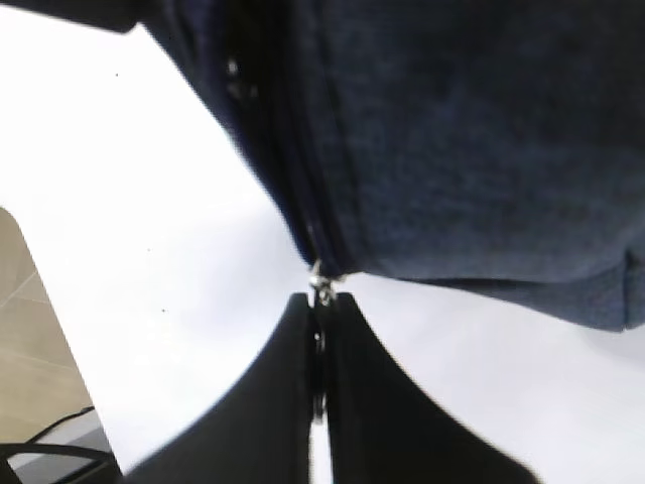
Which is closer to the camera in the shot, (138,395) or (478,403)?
(478,403)

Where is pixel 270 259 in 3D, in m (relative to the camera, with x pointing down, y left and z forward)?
(0.017, 0.026, 0.233)

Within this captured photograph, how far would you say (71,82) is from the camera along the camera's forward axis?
0.344 meters

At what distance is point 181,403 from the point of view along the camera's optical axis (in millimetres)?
233

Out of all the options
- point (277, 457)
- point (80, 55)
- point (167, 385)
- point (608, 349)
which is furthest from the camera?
point (80, 55)

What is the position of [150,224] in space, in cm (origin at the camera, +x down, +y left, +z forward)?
(0.0, 9.6, 27.2)

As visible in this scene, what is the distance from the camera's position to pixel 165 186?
10.84 inches

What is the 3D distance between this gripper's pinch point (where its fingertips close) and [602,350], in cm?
10.6

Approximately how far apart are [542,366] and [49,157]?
1.036 feet

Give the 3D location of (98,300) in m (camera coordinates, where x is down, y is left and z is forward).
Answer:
(0.042, 0.124, 0.274)

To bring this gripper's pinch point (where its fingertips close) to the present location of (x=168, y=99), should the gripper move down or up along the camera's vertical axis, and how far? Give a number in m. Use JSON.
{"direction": "up", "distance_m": 0.099}

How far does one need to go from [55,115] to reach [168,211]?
5.52 inches

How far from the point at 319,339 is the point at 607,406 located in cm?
11.5

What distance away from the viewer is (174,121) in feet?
0.941

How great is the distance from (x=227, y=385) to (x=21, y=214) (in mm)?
199

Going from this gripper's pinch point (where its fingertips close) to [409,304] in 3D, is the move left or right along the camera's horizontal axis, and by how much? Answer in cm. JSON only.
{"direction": "right", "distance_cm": 3.5}

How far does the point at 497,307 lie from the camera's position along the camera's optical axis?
18.5 centimetres

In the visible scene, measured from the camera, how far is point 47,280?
0.295m

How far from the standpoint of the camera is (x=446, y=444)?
63 millimetres

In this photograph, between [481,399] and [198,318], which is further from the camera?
[198,318]

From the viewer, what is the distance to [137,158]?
0.957 ft

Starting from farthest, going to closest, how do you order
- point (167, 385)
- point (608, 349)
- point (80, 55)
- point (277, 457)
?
point (80, 55), point (167, 385), point (608, 349), point (277, 457)

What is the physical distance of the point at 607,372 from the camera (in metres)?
0.165

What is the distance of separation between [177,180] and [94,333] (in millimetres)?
93

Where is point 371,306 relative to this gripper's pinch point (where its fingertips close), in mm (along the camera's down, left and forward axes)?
(9, -20, 85)

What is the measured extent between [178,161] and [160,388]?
0.392 ft
